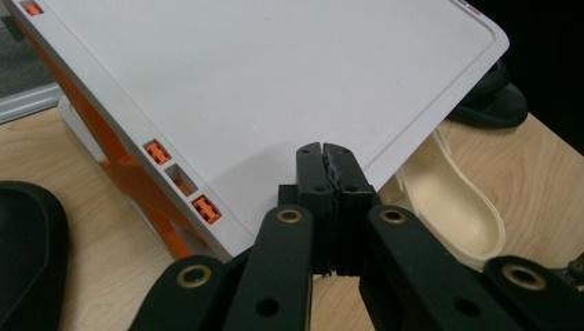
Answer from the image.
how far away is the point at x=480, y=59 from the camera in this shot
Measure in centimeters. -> 18.0 cm from the camera.
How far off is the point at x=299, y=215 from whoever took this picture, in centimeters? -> It's 7.4 cm away.
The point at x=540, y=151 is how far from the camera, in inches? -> 17.0 in.
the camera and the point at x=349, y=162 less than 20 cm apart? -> yes
